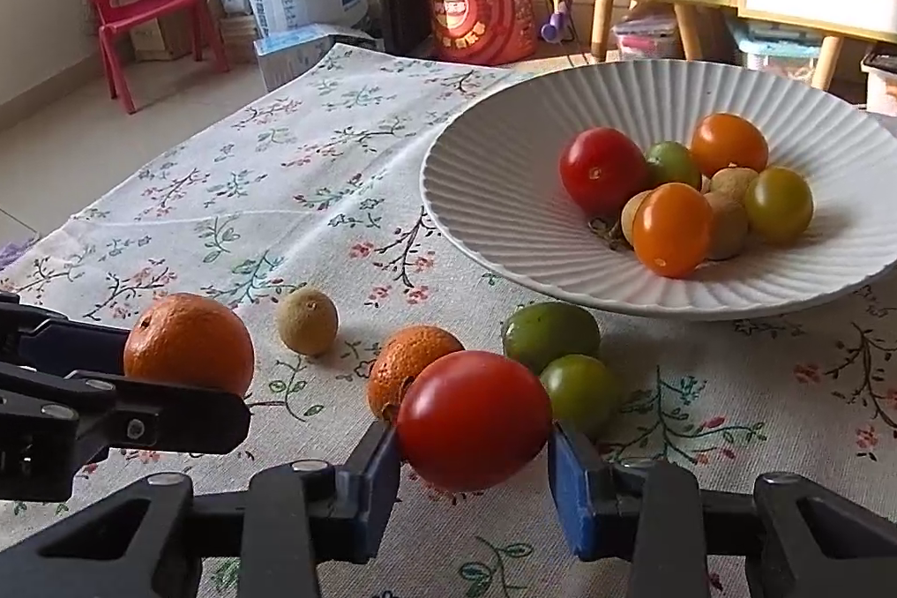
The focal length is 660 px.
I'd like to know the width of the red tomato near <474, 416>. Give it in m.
0.033
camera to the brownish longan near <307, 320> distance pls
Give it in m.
0.238
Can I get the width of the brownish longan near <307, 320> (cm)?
2.6
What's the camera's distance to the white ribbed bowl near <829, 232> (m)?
0.222
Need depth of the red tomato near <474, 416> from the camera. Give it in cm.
13.5
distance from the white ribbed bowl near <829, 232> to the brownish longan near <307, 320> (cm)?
19.9
